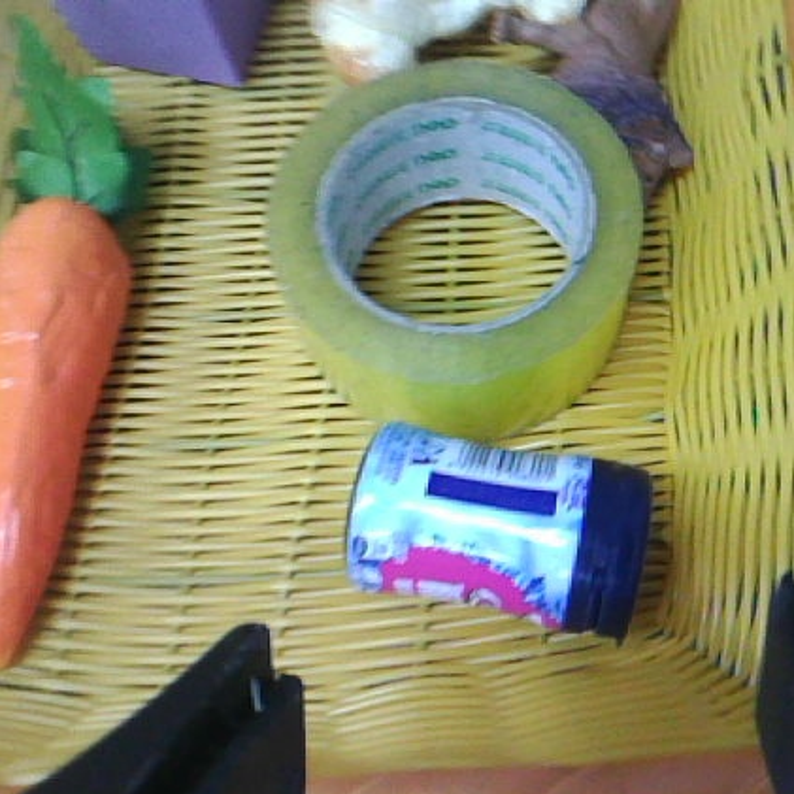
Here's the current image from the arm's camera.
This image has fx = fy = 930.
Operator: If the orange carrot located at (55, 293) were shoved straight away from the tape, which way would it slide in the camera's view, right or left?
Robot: left
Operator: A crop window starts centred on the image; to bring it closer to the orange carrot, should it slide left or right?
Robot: left
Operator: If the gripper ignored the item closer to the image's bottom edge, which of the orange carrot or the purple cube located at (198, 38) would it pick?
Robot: the purple cube
